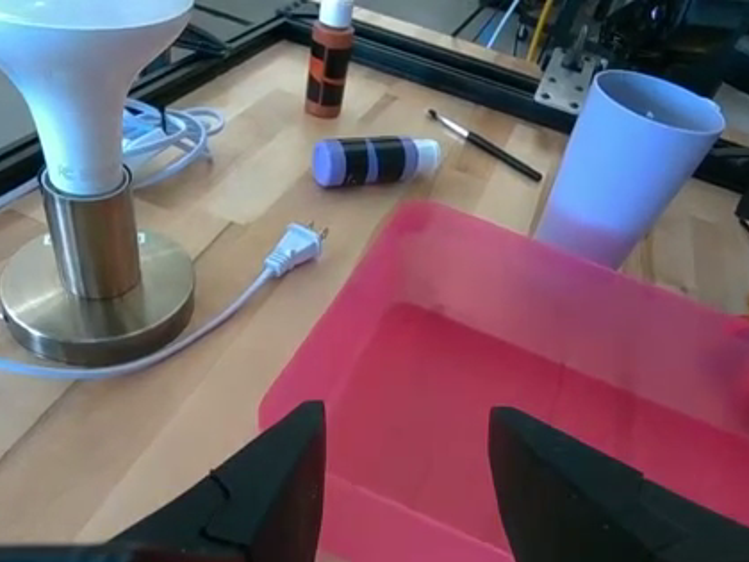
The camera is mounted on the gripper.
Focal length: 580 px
how far ahead of the gripper tips is the pink tray at pixel column 477, row 322 along its axis
[1] 235 millimeters
[2] 22 millimeters
[3] 49 millimeters
[4] 107 millimeters
-> 1
For alignment with the white ball-topped lamp at pixel column 95, row 284, would you move the gripper left or right?
[1] right
[2] left
-> 2
Lateral offset direction of the pink tray at pixel column 477, row 322 relative to the TCP: left or right?
[1] left
[2] right
-> 2
Distance the end effector must still advance to come level with the white ball-topped lamp at pixel column 95, row 284?
[1] 103 millimeters
[2] 59 millimeters
[3] 180 millimeters
[4] 34 millimeters
-> 3
